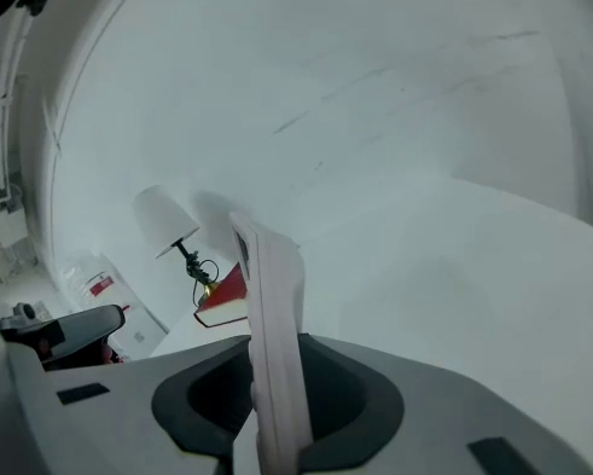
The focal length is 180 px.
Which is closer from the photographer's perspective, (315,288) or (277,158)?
(315,288)

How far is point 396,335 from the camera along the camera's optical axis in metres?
0.173

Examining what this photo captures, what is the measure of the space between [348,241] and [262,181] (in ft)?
0.900

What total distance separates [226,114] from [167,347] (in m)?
0.670

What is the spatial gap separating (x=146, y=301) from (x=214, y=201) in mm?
912

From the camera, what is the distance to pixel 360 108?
14.29 inches

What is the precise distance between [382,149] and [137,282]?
4.281 ft

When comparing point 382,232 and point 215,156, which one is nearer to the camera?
point 382,232

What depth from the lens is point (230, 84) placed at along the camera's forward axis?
39.0cm

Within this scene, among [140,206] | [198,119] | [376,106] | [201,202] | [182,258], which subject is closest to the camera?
[376,106]

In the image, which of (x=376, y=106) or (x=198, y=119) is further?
(x=198, y=119)

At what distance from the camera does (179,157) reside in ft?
1.634

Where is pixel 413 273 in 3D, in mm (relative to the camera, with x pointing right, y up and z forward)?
(162, -49, 226)

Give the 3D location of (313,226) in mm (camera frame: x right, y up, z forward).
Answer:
(47, 30, 500)

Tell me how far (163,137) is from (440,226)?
78.3 cm

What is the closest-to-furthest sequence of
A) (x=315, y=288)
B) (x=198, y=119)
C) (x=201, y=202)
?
(x=315, y=288)
(x=198, y=119)
(x=201, y=202)

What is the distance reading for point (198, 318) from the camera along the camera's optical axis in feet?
1.193

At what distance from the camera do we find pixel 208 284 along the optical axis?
485 millimetres

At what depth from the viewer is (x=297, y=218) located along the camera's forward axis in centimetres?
50.0

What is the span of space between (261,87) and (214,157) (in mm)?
232

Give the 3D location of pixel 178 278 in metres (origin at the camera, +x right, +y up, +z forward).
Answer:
(-0.529, -0.183, 0.713)

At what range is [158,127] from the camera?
18.49 inches

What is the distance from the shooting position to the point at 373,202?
44.1cm
